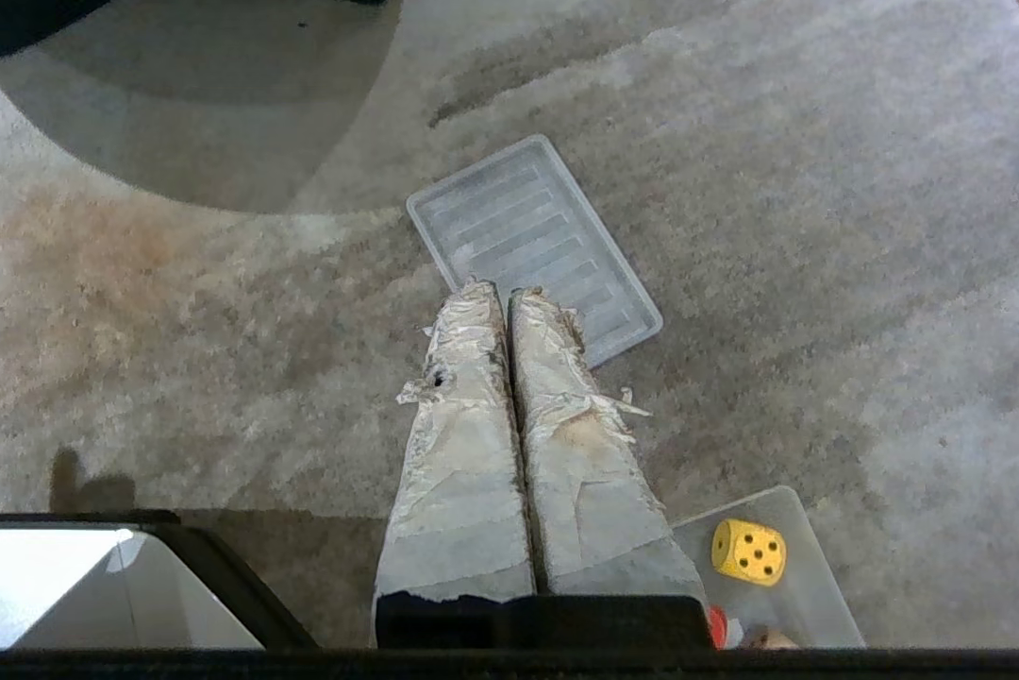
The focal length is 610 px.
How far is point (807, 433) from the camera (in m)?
0.625
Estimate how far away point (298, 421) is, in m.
0.661
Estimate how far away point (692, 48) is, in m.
0.745
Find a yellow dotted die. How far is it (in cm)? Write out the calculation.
Pixel: (747, 544)
Edge pixels: (741, 579), (757, 524)
Apparent size = √((757 - 741)² + (579 - 524)²) = 57 px
Physical size ≈ 5.2 cm
Depth = focal length × physical size / apparent size = 610 × 5.2 / 57 = 55.6 cm
